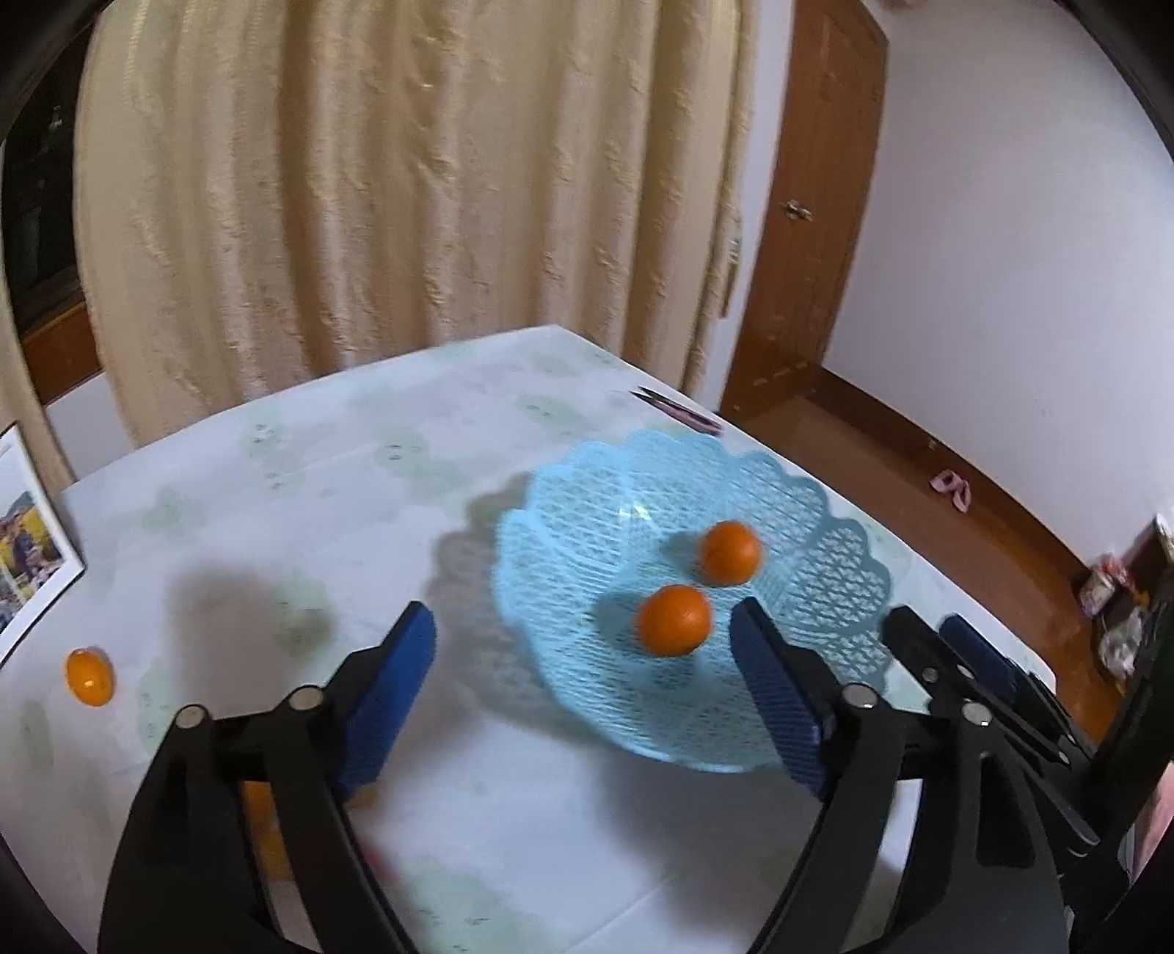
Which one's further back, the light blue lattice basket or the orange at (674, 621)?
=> As for the light blue lattice basket and the orange at (674, 621), the farther away is the light blue lattice basket.
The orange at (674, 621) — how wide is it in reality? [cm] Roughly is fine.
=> The width of the orange at (674, 621) is 4 centimetres.
